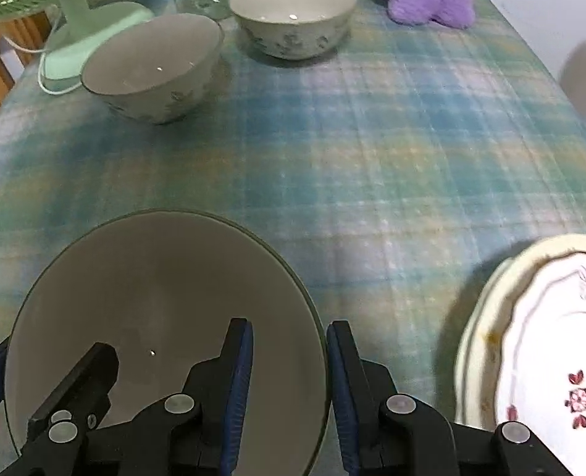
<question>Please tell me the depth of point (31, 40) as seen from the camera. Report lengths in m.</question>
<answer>It's about 0.462 m away.</answer>
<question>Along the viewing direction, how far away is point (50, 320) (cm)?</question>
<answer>Maybe 13.1 cm.</answer>
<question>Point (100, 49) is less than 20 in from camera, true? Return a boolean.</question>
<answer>True</answer>
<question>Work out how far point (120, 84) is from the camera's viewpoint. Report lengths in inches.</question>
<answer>That's 11.8 in.</answer>
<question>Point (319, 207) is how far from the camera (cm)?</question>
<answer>The depth is 27.0 cm.</answer>
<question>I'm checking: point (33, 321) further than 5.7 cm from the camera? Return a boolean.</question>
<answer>True</answer>
